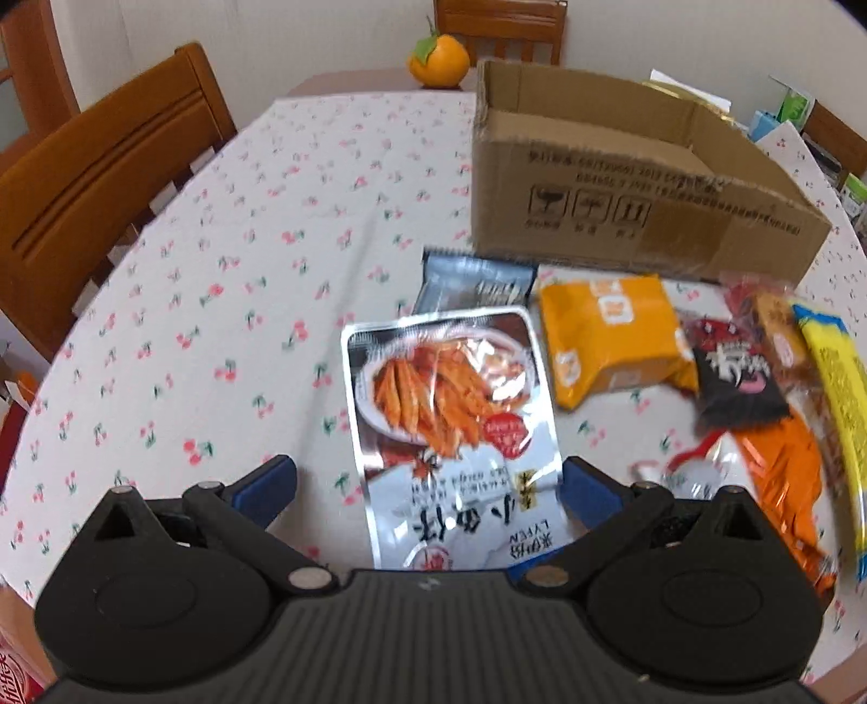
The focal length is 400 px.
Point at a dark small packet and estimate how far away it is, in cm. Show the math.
Location: (459, 279)
Opposite edges: (422, 281), (528, 295)
Size in the image = sqrt((528 - 422)**2 + (295 - 281)**2) = 107 px
Actual size ~ 5.1 cm
Depth = focal length * actual size / size in the image = 400 * 5.1 / 107 = 19.1 cm
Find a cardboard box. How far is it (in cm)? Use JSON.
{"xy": [591, 169], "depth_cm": 17.1}
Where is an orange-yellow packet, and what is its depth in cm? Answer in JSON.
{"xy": [612, 333], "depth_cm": 16.3}
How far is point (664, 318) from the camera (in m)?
0.165
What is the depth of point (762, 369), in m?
0.153
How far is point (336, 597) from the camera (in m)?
0.054
